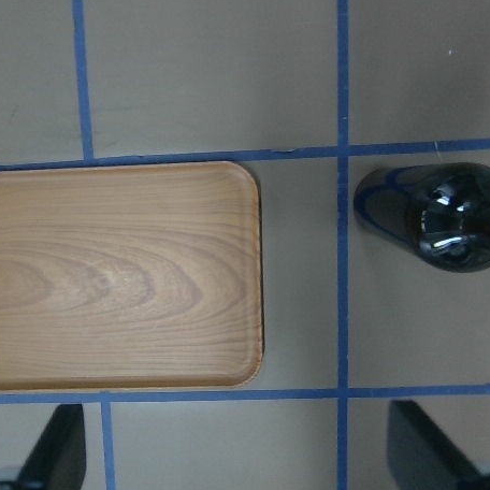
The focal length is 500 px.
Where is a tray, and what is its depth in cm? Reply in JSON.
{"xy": [99, 277], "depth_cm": 49.8}
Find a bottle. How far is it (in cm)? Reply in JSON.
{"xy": [460, 215], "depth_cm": 30.9}
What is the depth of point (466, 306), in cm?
48.4
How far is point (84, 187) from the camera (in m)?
0.486
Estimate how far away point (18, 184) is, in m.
0.490
